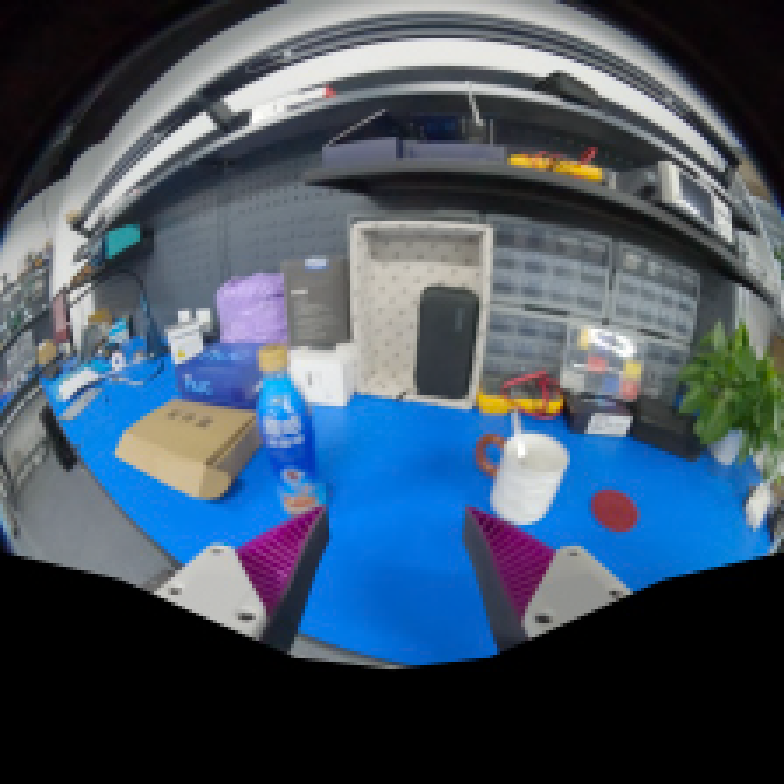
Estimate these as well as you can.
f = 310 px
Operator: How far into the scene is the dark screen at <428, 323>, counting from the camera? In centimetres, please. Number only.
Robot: 54.4
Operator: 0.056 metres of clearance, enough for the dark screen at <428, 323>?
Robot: nope
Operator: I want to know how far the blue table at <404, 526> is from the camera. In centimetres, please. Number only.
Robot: 35.1
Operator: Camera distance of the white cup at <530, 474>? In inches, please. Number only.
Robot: 11.8
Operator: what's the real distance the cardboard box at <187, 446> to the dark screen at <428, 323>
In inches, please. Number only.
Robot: 17.9
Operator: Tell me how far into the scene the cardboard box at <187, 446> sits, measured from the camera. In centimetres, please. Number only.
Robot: 36.9
